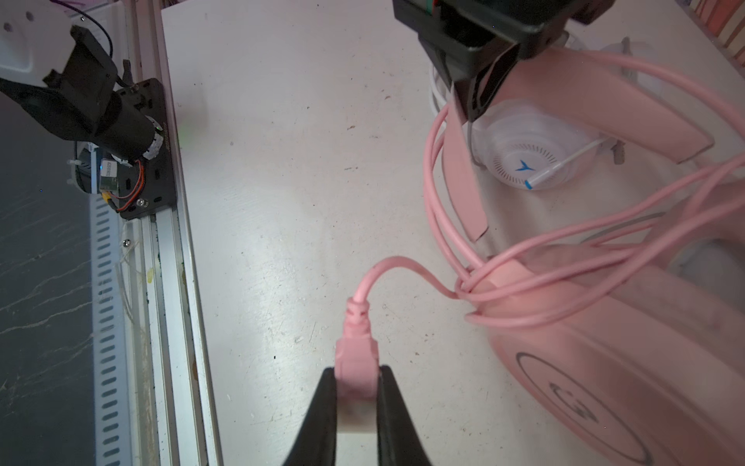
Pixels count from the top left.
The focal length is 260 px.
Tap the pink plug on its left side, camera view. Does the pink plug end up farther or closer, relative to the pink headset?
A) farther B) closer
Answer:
B)
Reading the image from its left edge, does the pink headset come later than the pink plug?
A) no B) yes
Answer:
B)
